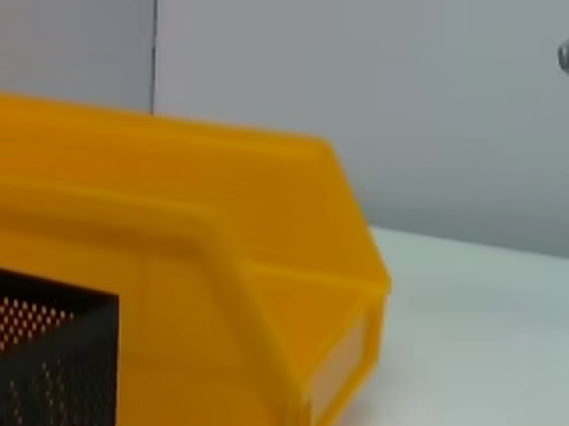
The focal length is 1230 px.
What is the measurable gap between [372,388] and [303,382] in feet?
0.522

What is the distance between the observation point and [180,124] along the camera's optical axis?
1.796ft

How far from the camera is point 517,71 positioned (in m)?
0.858

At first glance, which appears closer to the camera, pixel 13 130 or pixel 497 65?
pixel 13 130

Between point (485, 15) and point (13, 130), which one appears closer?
point (13, 130)

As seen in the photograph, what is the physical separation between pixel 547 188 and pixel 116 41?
1.045 feet

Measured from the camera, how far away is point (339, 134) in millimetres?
897

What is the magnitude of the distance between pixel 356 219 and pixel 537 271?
0.915 ft

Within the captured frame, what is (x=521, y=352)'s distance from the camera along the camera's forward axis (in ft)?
2.084

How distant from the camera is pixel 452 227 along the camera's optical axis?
0.897 m

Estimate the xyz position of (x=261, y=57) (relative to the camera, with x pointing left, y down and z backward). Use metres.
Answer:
(0.016, -0.112, -0.894)

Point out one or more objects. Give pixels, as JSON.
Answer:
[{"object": "yellow bin", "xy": [99, 283]}]

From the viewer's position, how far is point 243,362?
0.417 metres

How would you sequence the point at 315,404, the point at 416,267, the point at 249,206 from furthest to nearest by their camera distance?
1. the point at 416,267
2. the point at 249,206
3. the point at 315,404

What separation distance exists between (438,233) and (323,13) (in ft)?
0.589

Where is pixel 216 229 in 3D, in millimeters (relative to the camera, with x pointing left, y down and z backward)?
(22, 5, -403)

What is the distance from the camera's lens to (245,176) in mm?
537

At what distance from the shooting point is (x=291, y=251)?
53.9cm
